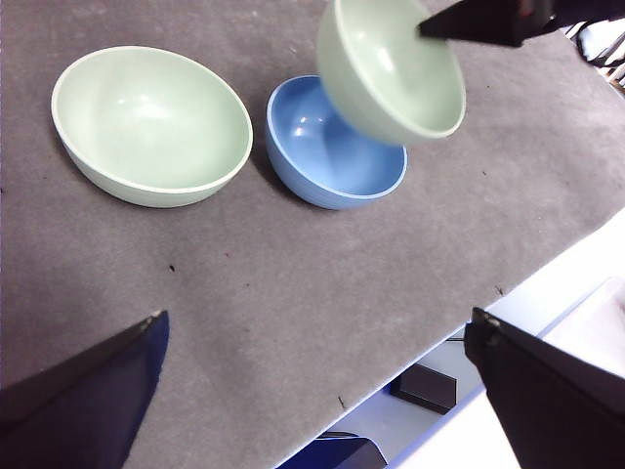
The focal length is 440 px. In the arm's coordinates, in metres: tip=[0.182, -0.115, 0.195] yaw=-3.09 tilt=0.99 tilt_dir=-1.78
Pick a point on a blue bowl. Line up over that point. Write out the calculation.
Blue bowl: at (337, 168)
Spot straight below the gripper: (208, 435)
Error right in the image ≈ 0.092 m
Error up in the image ≈ 0.250 m
Image right, in the arm's axes = (cos(yaw), sin(yaw)) = (cos(-3.09), sin(-3.09)) = (-0.999, -0.052)
Image up, in the arm's axes = (-sin(yaw), cos(yaw)) = (0.052, -0.999)
Move = error right · image right + error up · image up = 0.092 · (-0.999, -0.052) + 0.250 · (0.052, -0.999) = (-0.079, -0.255) m
New position = tip + move = (0.182, -0.115) + (-0.079, -0.255) = (0.103, -0.370) m
Length of the move = √((-0.079)² + (-0.255)²) = 0.267 m
Already lined up (within 0.02 m)? 0.267 ≥ 0.02, so no
